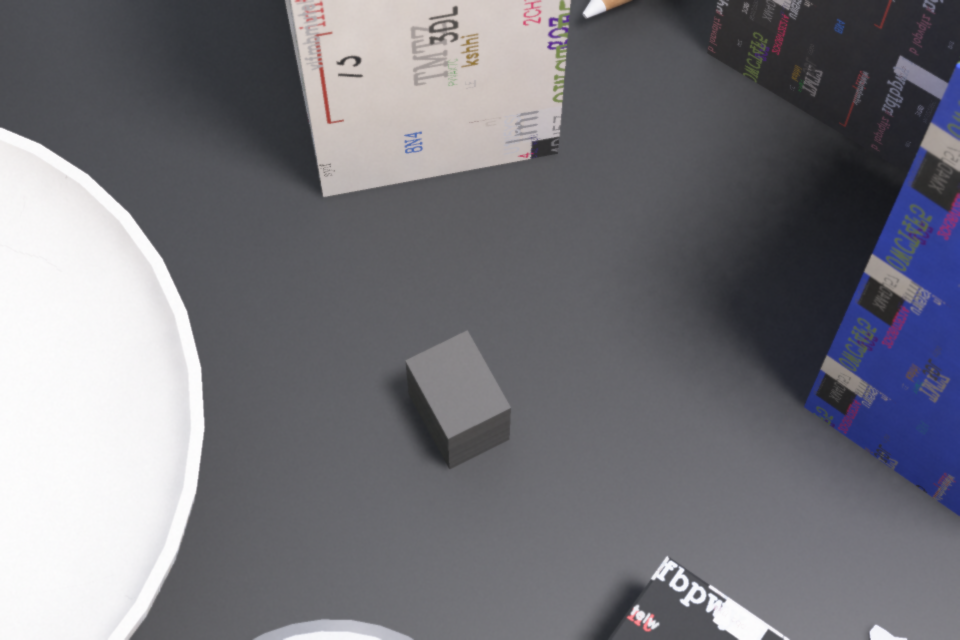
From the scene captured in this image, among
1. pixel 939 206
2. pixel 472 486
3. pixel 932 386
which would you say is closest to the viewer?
pixel 939 206

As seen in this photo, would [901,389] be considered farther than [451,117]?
No

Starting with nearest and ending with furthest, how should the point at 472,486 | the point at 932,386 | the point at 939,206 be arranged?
the point at 939,206 → the point at 932,386 → the point at 472,486

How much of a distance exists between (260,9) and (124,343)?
0.398ft

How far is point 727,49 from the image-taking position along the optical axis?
595mm

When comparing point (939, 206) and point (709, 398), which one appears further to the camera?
point (709, 398)

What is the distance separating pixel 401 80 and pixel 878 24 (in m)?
0.126

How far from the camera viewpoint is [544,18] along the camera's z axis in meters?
0.518

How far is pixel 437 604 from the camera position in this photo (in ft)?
1.782

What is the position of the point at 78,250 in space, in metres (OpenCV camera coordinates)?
(-0.108, -0.019, 0.551)

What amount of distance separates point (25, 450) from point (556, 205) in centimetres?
16.4

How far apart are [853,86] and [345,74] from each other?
0.480ft

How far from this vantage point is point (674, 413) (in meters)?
0.563

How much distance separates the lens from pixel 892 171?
1.939 feet

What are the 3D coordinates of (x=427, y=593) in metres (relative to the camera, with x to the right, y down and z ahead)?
(-0.014, 0.073, 0.544)

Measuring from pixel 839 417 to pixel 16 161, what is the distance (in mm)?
231

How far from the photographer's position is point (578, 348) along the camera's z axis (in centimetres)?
57.0

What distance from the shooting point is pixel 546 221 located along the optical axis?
1.919 feet

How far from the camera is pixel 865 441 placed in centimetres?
55.4

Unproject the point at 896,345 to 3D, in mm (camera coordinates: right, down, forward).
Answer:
(101, 6, 495)

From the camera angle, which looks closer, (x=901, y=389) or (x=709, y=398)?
(x=901, y=389)

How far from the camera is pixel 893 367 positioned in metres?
0.505

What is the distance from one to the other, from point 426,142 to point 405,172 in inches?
0.69
